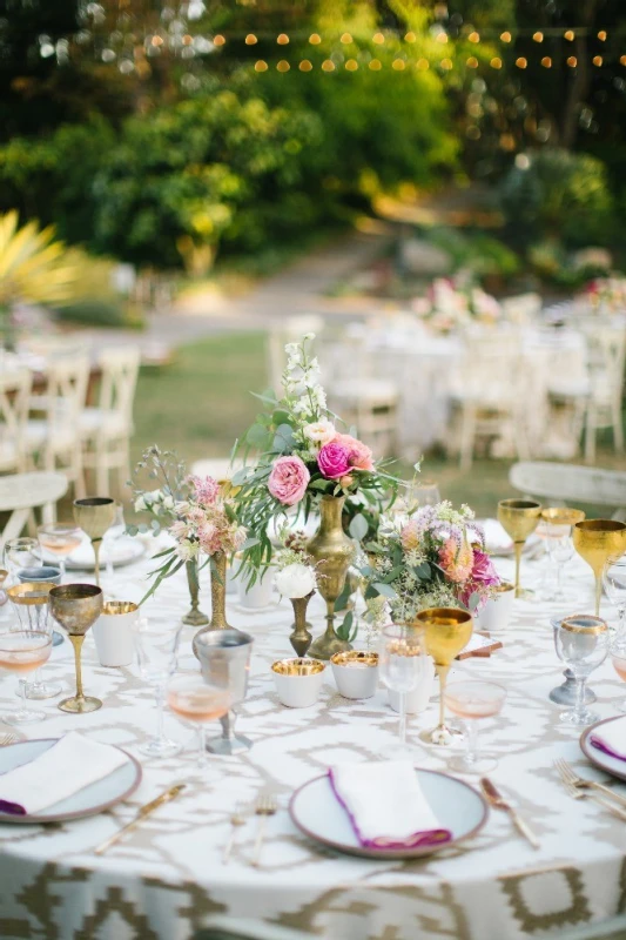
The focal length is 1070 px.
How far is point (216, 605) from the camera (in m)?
1.995
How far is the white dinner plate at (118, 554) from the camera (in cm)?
257.2
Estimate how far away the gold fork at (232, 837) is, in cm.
140.0
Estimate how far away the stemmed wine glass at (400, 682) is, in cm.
160.1
